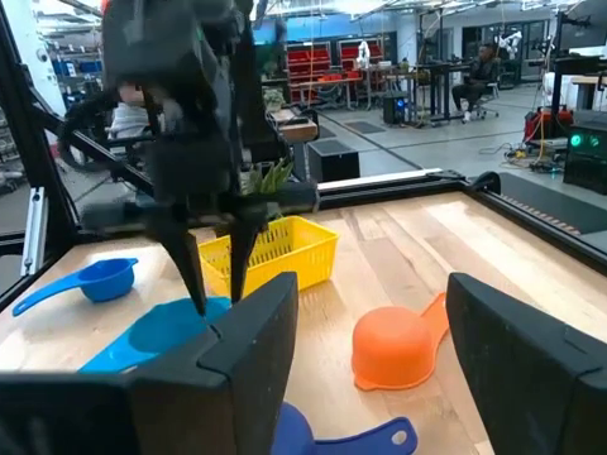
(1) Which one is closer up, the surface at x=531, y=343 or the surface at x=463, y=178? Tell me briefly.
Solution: Closer: the surface at x=531, y=343
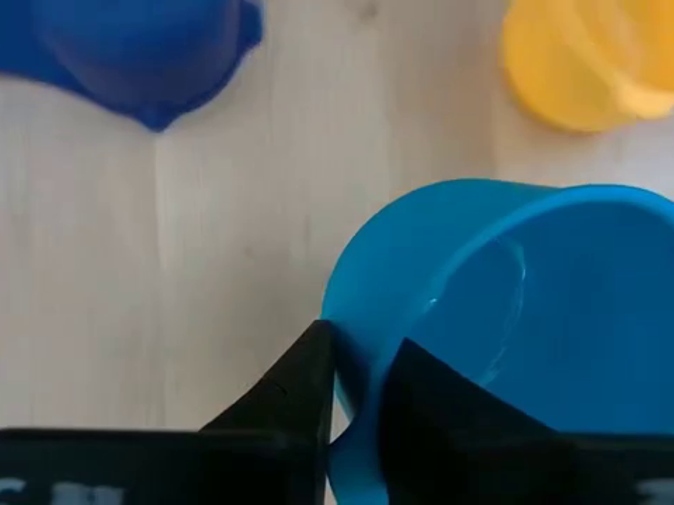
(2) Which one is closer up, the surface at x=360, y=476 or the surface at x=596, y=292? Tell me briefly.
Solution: Closer: the surface at x=360, y=476
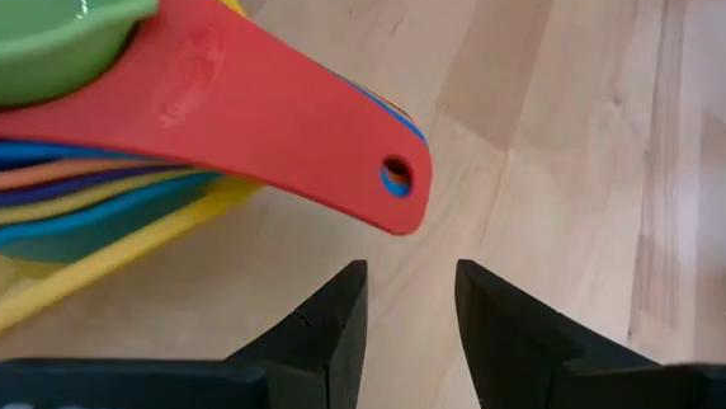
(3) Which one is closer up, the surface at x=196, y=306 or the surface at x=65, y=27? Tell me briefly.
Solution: Closer: the surface at x=65, y=27
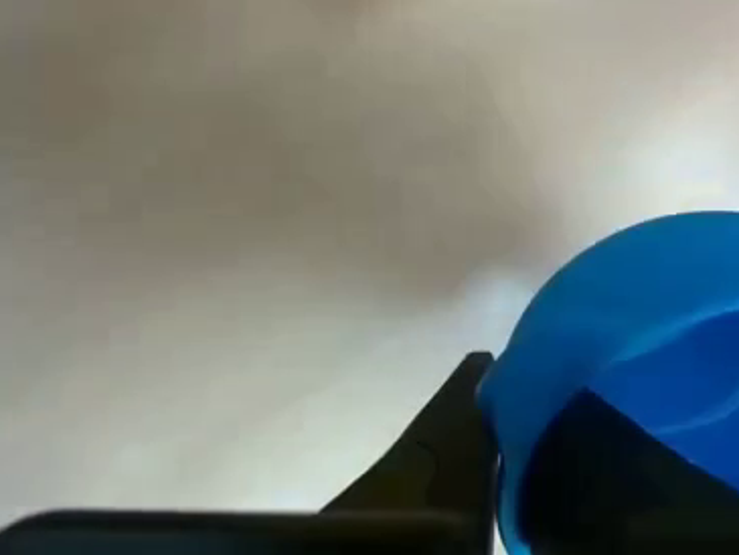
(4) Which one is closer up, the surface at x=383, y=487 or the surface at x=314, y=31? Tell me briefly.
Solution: Closer: the surface at x=383, y=487
